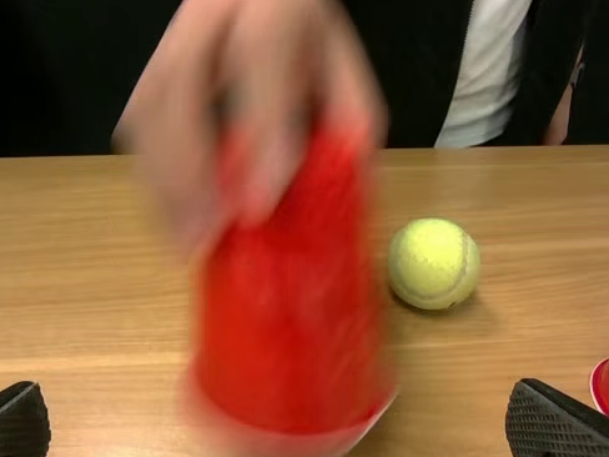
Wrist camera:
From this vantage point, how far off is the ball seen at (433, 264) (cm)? 32.0 cm
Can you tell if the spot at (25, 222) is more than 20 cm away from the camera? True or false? True
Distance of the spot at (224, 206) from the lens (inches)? 6.9 in
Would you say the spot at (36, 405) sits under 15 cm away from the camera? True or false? True
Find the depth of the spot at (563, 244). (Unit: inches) 17.4 in
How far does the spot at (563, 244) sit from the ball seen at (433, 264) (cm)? 19.0 cm
